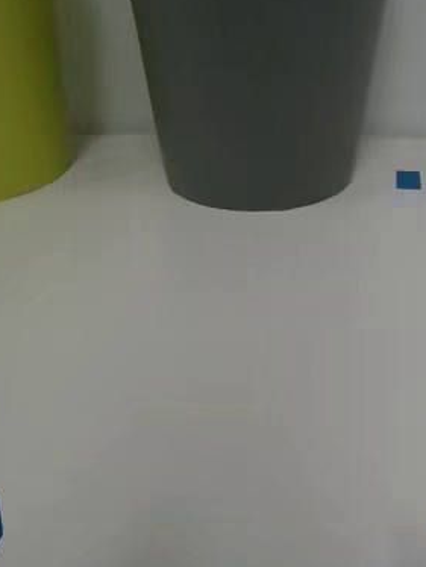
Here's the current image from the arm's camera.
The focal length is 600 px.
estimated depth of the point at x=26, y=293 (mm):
368
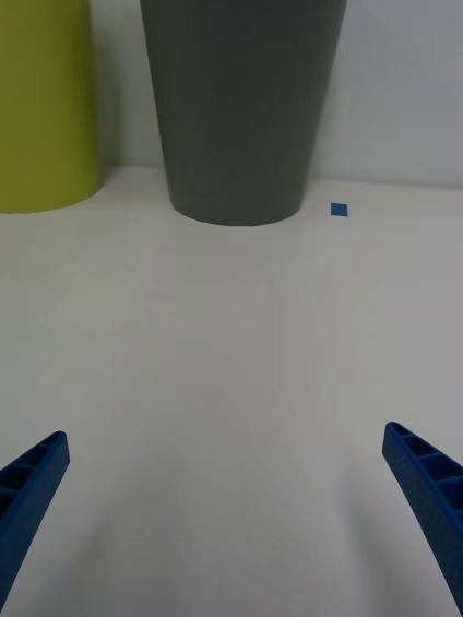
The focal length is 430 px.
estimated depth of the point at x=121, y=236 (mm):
432
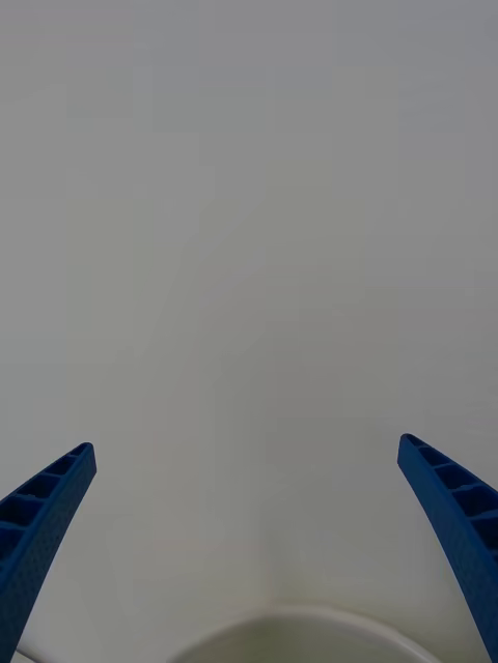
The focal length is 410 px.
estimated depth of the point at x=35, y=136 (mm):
314
